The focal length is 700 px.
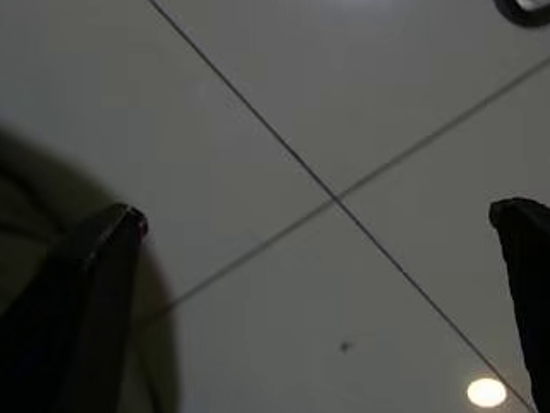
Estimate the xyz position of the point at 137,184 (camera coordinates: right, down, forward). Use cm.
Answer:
(-12.7, -2.1, 65.2)

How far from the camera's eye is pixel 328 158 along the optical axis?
639 millimetres

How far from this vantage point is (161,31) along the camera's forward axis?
0.579 m

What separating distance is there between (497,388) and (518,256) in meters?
0.742

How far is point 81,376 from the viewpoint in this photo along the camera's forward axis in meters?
0.080

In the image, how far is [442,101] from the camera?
1.966ft

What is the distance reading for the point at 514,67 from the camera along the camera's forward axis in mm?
575

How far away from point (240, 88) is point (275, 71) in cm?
3.4

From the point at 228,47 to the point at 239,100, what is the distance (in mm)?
50

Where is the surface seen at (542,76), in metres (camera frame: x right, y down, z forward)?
(0.223, -0.109, 0.577)

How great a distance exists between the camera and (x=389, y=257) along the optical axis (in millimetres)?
698

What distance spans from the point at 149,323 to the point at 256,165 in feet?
0.723

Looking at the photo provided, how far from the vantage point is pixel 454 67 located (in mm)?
581

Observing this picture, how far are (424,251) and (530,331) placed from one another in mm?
598

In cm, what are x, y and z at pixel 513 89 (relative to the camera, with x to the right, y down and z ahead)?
(20.2, -9.9, 58.6)

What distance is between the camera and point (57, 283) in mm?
84

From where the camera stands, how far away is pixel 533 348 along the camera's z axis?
10.0 cm

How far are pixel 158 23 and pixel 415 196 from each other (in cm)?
28.1
